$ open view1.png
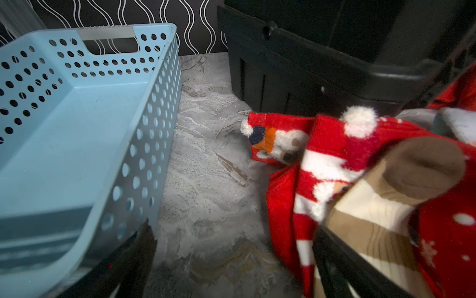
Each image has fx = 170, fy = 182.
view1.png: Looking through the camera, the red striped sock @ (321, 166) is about 10.9cm away.
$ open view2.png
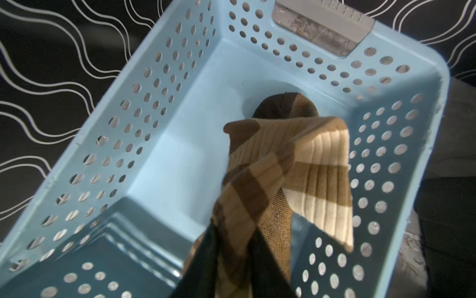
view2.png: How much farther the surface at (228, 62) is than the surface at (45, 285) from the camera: 8.9cm.
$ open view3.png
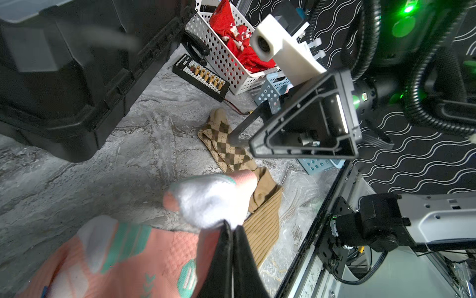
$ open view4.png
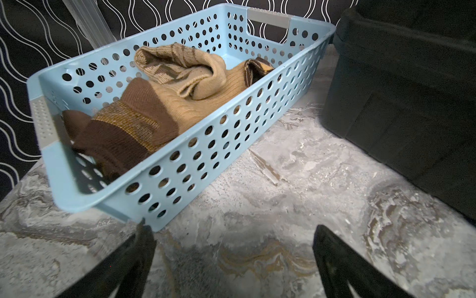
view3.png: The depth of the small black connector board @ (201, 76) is 43.2cm.
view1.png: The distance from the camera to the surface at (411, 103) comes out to 9.9cm.
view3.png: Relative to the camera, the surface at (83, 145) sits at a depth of 21.0cm.
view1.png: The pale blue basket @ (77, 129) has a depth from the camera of 22.8cm.
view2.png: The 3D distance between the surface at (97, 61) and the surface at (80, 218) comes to 15.6cm.
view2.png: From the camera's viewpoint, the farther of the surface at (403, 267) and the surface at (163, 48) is the surface at (403, 267).
